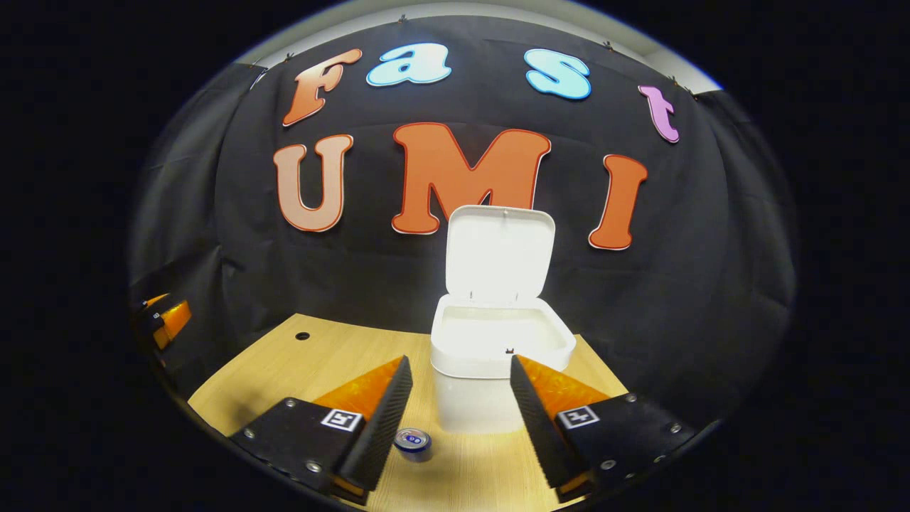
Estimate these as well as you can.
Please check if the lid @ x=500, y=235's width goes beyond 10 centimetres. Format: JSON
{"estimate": true}
